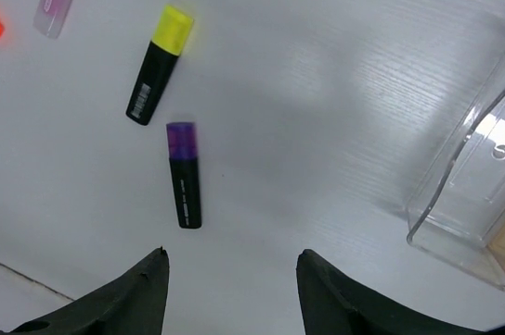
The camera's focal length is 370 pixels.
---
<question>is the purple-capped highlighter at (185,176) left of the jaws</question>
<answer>Yep</answer>
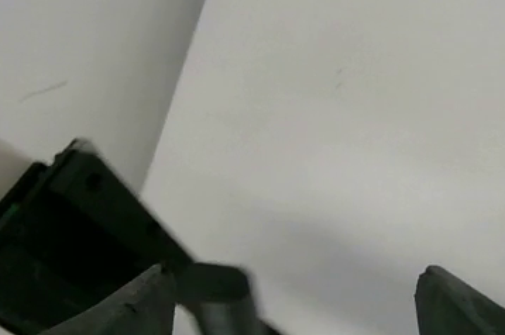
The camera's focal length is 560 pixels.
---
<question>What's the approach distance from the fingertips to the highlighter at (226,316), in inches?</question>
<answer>Approx. 0.4 inches</answer>
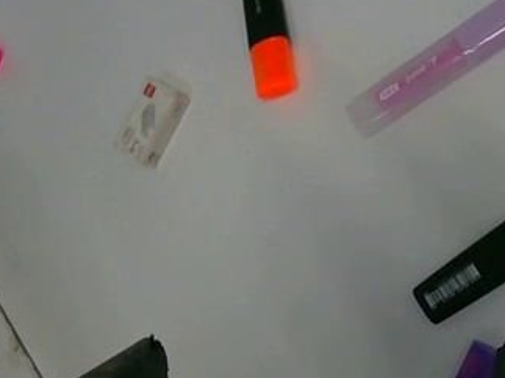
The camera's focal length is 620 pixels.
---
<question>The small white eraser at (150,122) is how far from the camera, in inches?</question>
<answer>Approx. 16.4 inches</answer>
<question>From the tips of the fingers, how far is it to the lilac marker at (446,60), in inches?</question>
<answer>Approx. 9.5 inches</answer>
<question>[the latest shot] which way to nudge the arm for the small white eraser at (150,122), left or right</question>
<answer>Left</answer>
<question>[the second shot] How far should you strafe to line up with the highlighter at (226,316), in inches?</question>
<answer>Left by 0.9 inches</answer>
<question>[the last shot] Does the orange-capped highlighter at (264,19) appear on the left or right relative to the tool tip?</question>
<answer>Left</answer>
